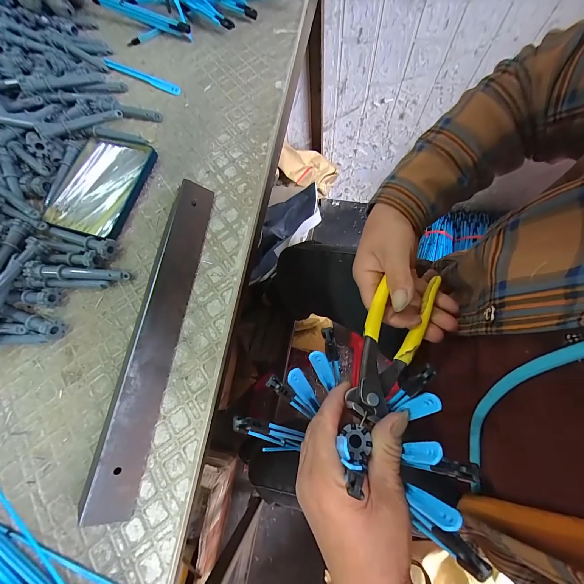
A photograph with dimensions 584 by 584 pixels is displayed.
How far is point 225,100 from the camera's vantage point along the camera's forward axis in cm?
36.4

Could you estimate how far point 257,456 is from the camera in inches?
30.14

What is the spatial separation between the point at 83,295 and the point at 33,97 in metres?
0.278

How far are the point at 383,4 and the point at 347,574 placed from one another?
0.837 meters

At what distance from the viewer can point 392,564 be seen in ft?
0.532

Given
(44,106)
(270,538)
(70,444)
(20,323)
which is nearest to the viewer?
(70,444)

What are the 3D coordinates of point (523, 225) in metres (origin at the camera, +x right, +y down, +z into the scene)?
(0.172, -0.049, 0.207)

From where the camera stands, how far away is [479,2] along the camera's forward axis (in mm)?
509

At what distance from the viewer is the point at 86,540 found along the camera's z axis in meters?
0.231

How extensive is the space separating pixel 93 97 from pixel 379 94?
25.72 inches

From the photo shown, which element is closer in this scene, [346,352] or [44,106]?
[44,106]

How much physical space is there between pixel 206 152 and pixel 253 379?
794 millimetres

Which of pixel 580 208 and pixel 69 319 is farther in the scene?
pixel 69 319

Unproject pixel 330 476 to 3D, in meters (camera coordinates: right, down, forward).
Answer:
(0.024, 0.115, 0.174)

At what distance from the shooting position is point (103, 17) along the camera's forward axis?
0.439 metres

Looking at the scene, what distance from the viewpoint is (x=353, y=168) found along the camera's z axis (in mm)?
988

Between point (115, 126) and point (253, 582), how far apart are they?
3.835ft

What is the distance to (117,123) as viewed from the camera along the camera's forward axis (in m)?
0.366

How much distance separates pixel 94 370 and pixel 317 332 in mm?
747

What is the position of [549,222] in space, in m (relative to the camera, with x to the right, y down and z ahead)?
(0.176, -0.048, 0.191)

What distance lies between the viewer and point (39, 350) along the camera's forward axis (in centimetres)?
28.6

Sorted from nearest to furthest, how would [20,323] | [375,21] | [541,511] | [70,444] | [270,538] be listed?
[541,511]
[70,444]
[20,323]
[375,21]
[270,538]

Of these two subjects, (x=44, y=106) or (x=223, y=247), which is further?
(x=44, y=106)
